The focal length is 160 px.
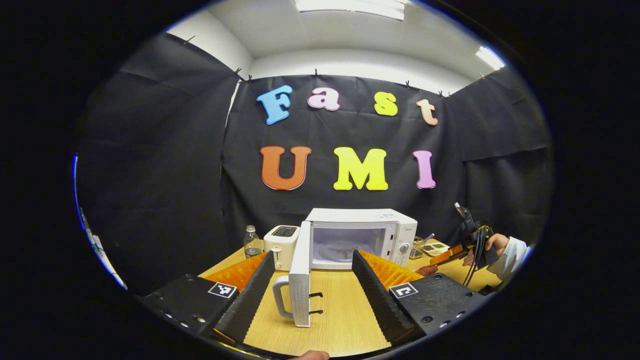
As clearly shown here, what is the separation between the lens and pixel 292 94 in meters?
0.957

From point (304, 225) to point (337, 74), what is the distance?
1.253 m

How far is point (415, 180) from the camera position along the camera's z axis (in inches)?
35.06

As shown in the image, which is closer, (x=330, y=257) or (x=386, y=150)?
(x=330, y=257)

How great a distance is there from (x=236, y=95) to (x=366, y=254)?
1.292m

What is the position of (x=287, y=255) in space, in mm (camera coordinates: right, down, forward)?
(-106, 290, 502)

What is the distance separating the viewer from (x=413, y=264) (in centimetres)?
50.7

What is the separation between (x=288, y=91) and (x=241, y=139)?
1.681 feet

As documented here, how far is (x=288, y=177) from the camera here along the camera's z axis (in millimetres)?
925

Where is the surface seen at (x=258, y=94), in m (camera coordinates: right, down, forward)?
(-0.430, -0.729, 0.938)

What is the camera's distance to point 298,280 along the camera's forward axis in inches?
7.70

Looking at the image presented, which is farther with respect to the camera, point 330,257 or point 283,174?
point 283,174

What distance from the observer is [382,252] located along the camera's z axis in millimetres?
473

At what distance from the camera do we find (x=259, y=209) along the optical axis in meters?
0.884

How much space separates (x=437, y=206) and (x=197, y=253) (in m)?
1.549

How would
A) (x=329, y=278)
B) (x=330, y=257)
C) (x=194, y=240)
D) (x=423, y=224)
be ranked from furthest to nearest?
(x=423, y=224), (x=194, y=240), (x=330, y=257), (x=329, y=278)

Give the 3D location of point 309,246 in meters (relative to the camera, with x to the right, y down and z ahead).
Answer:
(-0.017, 0.149, 0.305)

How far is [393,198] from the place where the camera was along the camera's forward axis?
910 mm

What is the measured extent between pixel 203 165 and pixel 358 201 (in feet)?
3.050

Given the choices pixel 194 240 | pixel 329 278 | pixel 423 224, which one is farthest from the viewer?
pixel 423 224

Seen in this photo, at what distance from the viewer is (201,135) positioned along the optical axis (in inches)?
27.30

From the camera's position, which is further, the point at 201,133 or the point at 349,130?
the point at 349,130

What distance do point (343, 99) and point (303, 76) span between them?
39.8 cm
